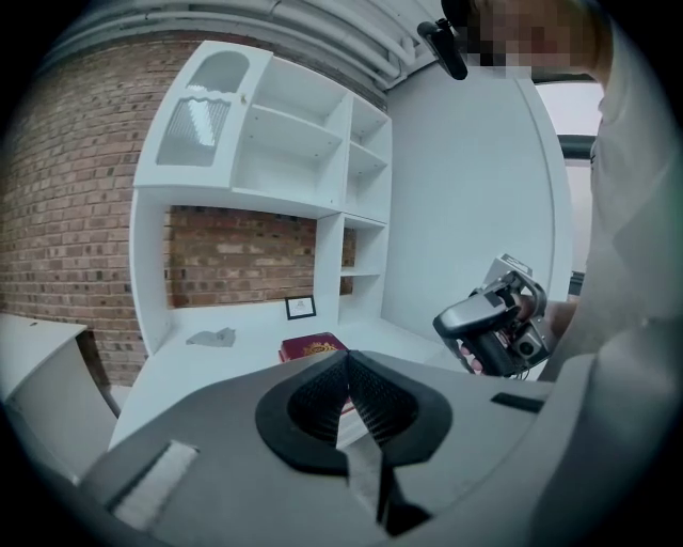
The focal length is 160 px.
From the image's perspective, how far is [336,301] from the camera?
26.62 inches

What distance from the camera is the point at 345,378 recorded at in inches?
3.83

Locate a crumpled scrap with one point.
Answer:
(212,338)

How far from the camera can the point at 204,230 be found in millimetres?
569

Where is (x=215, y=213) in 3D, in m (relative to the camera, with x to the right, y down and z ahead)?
(-0.580, -0.265, 0.583)

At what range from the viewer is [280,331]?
62.2 centimetres

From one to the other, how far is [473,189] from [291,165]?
3.140ft

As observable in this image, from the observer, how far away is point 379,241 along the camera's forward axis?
827mm

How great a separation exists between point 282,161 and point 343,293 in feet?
2.699

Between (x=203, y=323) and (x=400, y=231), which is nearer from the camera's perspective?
(x=203, y=323)

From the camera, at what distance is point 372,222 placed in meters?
0.728

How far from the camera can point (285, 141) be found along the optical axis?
22.55 inches

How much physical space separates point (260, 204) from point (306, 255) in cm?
38.9

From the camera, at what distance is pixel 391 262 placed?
1.176m

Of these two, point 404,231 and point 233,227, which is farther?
point 404,231

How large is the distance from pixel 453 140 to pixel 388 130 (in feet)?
1.361

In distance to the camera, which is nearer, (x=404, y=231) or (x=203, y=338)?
(x=203, y=338)

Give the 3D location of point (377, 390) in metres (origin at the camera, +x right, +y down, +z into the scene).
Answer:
(0.017, 0.063, 0.075)
